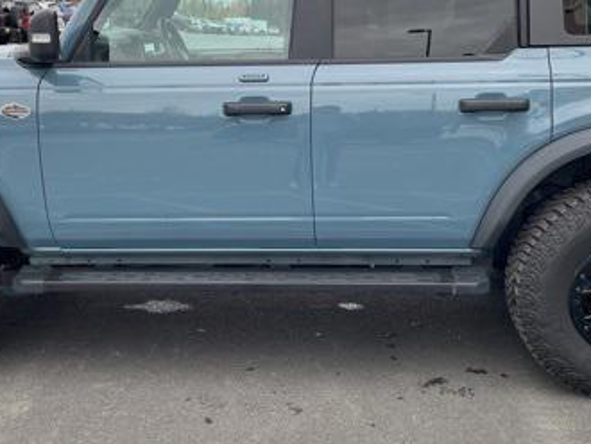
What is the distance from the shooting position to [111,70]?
3.56 meters

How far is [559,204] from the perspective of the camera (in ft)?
11.6

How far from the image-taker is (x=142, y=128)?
351 centimetres

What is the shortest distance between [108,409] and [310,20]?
1802mm

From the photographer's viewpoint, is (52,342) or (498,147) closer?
(498,147)

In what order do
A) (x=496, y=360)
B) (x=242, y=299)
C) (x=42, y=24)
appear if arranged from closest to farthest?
(x=42, y=24) < (x=496, y=360) < (x=242, y=299)

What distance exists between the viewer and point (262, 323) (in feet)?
14.9

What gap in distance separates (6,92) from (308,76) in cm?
126

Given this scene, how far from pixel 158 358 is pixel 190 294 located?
3.09ft

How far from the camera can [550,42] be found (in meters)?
3.46

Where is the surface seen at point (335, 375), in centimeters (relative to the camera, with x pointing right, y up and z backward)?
(18, -68, -388)

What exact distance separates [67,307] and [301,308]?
4.25 feet

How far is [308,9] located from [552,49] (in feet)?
3.30

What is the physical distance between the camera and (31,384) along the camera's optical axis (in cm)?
380

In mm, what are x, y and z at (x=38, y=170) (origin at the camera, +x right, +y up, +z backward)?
(-1072, 214, -3580)

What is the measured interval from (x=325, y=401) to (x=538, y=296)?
3.18ft

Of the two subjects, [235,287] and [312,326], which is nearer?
[235,287]

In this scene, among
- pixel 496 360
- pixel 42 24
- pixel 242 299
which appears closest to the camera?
pixel 42 24

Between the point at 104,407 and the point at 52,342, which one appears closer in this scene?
the point at 104,407

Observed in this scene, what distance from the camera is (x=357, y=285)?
358 cm

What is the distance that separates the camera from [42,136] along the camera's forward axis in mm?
3543

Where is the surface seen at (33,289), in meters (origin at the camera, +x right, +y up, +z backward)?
(-1.12, -0.29, -3.70)

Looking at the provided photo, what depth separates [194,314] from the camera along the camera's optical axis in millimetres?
4646
